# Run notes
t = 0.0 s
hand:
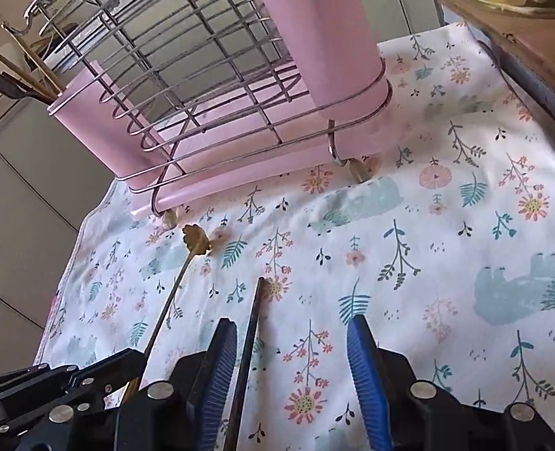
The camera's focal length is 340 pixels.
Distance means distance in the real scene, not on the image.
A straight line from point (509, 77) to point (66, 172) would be 1.21 m long.
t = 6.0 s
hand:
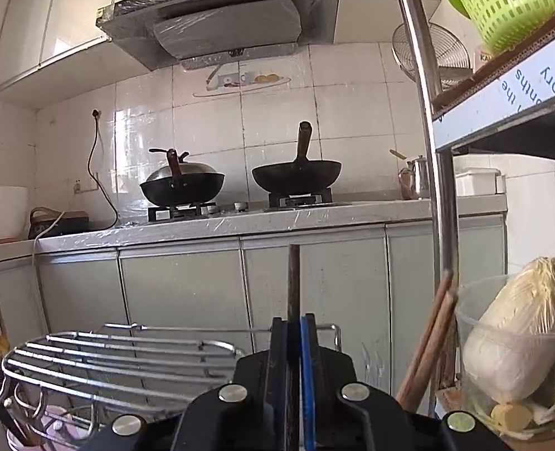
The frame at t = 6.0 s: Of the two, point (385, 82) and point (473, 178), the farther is point (385, 82).
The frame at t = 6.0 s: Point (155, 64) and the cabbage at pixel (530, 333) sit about 1.67 m from each other.
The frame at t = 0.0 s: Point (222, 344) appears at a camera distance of 0.10 m.
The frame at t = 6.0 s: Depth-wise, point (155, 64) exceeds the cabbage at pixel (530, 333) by 1.15 m.
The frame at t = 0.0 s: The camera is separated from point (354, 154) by 0.23 m.
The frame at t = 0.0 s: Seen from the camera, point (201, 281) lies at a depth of 0.26 m.
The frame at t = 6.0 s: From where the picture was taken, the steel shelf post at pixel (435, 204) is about 0.43 m away.
